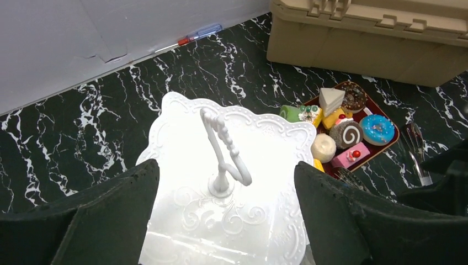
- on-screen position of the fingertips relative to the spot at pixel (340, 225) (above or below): above
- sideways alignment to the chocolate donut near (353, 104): right: 0.265 m
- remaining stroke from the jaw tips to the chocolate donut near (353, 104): 0.289 m
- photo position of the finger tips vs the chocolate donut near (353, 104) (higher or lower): lower
